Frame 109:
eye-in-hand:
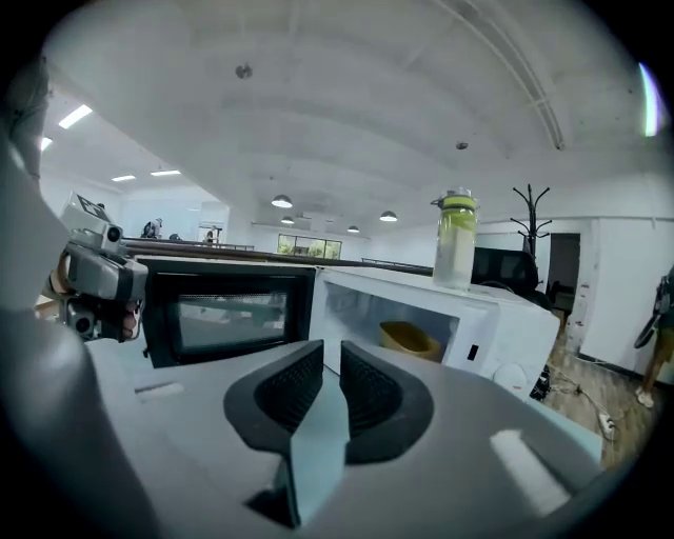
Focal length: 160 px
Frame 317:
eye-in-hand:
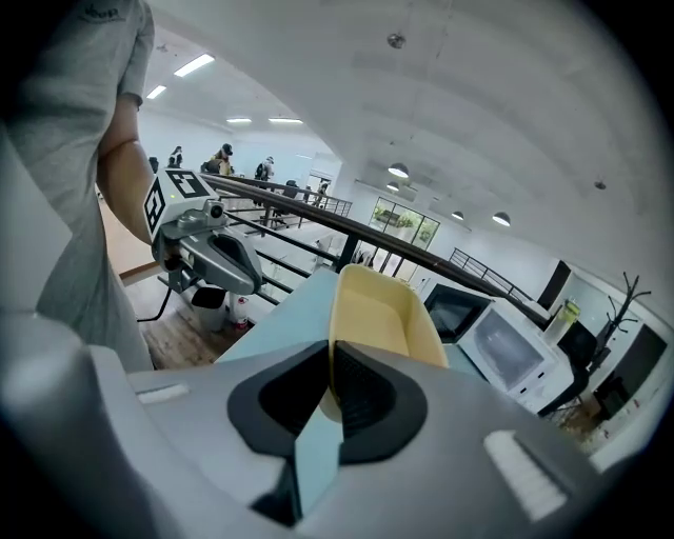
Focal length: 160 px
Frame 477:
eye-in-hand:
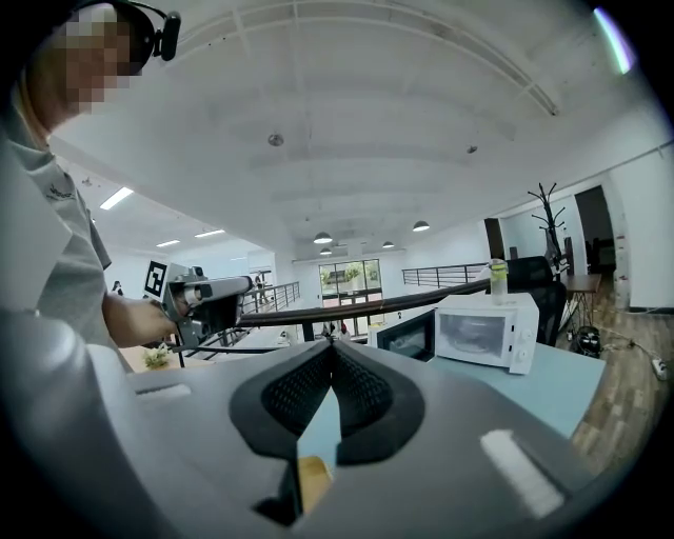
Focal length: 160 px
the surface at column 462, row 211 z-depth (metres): 4.05
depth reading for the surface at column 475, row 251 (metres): 3.90
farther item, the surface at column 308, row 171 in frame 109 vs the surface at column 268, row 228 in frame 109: surface at column 268, row 228 in frame 109
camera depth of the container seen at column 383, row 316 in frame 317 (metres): 0.18
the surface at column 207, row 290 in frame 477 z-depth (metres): 0.21
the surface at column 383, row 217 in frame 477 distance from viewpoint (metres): 6.35
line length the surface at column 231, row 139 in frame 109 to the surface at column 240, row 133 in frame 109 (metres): 0.33
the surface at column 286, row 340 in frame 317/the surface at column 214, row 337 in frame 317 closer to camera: surface at column 286, row 340 in frame 317
